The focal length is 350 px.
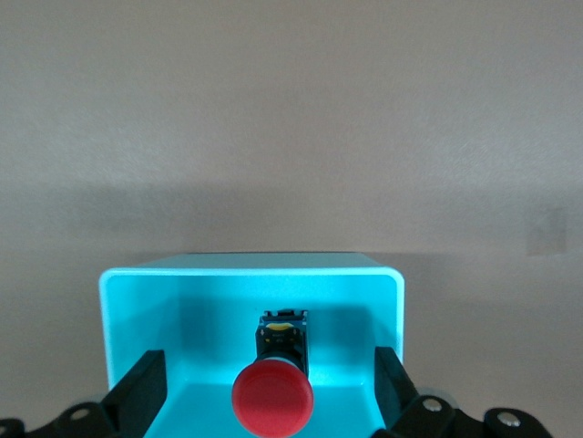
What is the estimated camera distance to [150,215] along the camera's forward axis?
0.775 ft

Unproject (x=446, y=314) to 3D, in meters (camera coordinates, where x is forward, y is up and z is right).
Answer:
(0.230, -0.060, 0.100)

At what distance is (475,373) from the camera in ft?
0.766

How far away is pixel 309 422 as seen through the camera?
208 mm

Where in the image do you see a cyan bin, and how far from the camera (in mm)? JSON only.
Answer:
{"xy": [247, 272], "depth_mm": 166}

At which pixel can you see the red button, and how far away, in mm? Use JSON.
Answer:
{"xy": [273, 397], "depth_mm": 159}

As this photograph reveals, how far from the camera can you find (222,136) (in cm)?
22.7

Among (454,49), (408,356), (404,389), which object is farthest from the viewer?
(408,356)

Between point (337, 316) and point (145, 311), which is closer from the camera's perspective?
point (145, 311)

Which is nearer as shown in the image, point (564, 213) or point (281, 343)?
point (281, 343)

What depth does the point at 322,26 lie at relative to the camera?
0.707 ft

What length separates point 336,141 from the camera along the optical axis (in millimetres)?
223

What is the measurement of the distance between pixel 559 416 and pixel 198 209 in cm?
27.6

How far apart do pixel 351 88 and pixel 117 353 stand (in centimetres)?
19.8

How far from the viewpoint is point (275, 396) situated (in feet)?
0.523

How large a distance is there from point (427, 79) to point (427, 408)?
186 millimetres

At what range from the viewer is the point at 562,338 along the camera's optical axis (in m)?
0.227

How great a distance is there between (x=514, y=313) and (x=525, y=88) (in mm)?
140

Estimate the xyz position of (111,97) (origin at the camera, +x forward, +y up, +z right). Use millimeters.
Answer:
(229, 82, -120)
